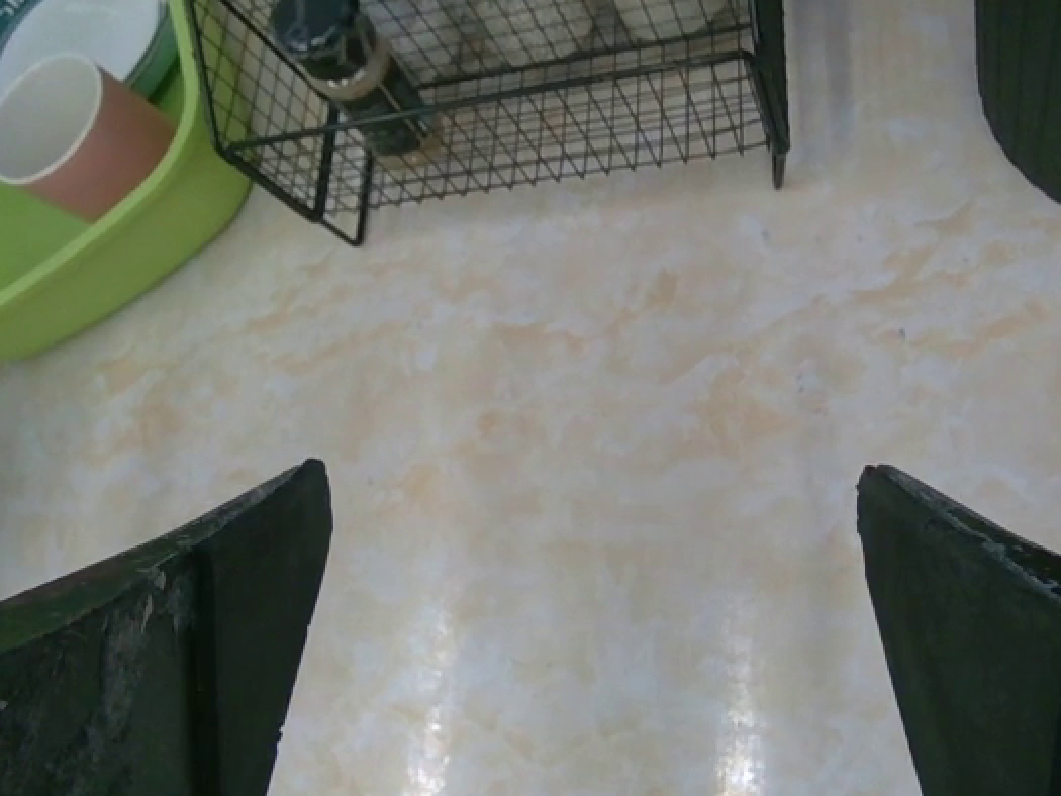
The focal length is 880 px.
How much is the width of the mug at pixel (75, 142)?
Probably around 93 mm.
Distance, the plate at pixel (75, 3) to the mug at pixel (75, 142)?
I'd say 265 mm.
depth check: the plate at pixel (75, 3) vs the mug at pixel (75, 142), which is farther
The plate is more distant.
